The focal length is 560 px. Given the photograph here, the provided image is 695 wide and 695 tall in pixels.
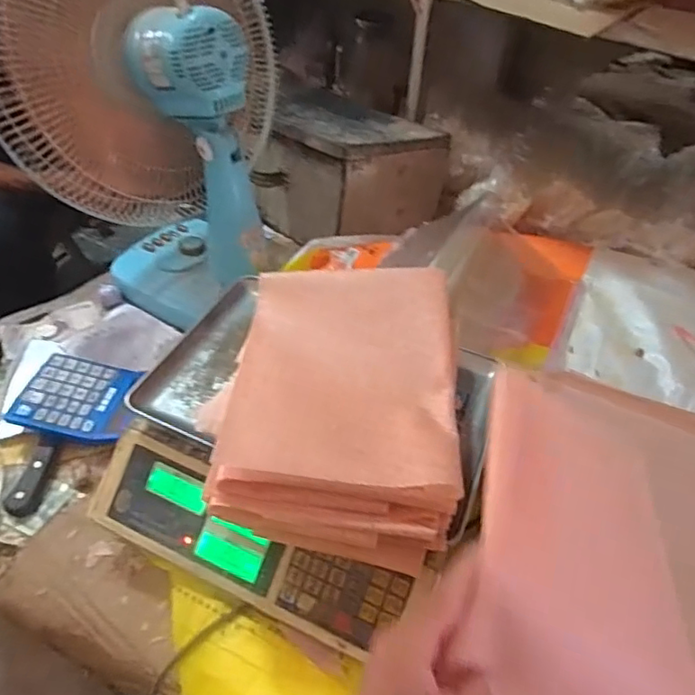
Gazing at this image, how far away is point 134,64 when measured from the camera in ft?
2.222

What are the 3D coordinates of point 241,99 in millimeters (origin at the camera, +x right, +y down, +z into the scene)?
(-130, -305, 683)

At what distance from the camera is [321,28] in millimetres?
1683

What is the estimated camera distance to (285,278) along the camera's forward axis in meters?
0.574

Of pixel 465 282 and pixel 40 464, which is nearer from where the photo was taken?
pixel 40 464

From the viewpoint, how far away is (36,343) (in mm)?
778

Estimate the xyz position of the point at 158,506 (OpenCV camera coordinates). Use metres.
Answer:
(-0.183, 0.154, 0.539)

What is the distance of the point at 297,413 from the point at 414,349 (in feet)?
0.440

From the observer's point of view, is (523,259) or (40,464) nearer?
(40,464)

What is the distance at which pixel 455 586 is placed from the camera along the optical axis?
30.6 cm

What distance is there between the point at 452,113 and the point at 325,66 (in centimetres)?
70.9

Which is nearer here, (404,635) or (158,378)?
(404,635)

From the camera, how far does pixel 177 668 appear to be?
503 mm

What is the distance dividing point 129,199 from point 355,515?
24.04 inches

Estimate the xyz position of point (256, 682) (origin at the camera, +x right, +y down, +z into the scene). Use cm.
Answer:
(-7.7, 28.4, 47.0)

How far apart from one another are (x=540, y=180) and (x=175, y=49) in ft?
2.060

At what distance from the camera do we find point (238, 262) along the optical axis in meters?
0.818

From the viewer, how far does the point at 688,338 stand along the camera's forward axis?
78.1cm

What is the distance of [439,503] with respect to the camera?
0.426 meters

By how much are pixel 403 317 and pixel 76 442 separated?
0.437m

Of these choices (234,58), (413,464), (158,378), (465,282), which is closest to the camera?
(413,464)

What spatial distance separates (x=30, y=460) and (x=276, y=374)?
1.234ft

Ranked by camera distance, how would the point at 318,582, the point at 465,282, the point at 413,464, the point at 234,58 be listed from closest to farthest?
the point at 413,464
the point at 318,582
the point at 234,58
the point at 465,282
